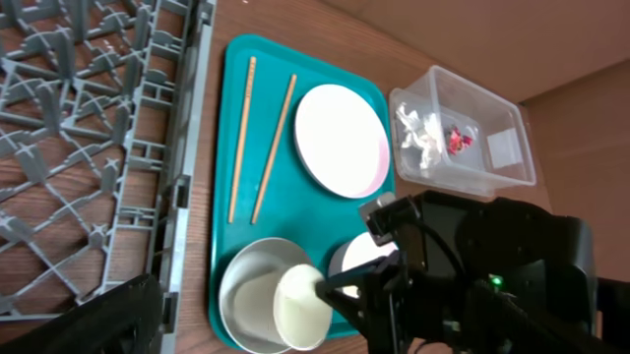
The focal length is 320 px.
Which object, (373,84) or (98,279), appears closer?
(98,279)

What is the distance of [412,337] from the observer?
0.896 ft

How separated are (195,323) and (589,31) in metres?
0.940

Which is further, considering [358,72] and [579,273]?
[358,72]

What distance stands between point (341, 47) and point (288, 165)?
27.4 cm

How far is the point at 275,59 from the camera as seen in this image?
48.7 cm

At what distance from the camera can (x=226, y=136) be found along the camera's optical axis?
409mm

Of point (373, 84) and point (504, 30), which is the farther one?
point (504, 30)

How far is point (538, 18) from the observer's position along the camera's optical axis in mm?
652

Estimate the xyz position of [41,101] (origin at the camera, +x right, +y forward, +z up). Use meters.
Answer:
(-0.224, 0.259, 0.062)

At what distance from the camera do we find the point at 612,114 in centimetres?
84.6

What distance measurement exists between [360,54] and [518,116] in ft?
1.271

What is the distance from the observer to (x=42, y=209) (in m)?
0.286

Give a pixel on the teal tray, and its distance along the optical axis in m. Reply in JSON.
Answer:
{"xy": [294, 216], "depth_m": 0.438}

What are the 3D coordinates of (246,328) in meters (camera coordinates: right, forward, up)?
(-0.073, 0.334, -0.158)

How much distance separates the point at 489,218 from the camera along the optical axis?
0.684 feet

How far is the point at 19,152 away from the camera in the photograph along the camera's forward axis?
227 millimetres

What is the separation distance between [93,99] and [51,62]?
5.2cm
